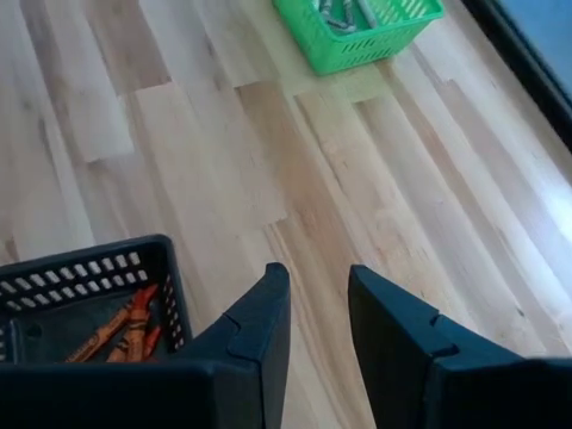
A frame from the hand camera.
Compared with the fingertips, the green basket at pixel column 337, row 51 sits off to the side by 0.027 metres right.
Distance from the fingertips to the black basket at pixel column 14, row 314: 0.204 metres.
The forward offset of the green basket at pixel column 337, row 51 from the gripper's fingertips along the tool axis is 0.228 metres.
